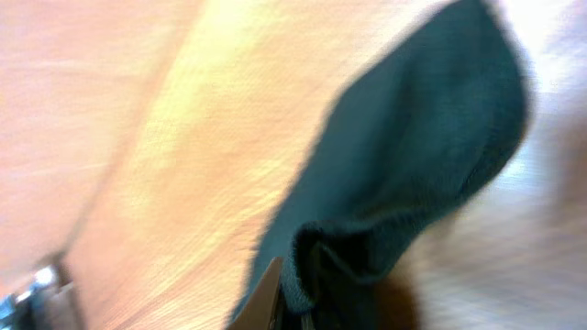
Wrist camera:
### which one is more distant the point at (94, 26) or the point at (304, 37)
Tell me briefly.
Farther: the point at (94, 26)

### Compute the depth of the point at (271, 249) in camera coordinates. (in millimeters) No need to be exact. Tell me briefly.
I'd estimate 181 mm.

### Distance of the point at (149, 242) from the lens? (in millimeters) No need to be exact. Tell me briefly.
The depth is 291 mm.

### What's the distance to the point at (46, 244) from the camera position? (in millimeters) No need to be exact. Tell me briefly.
About 442 mm from the camera.

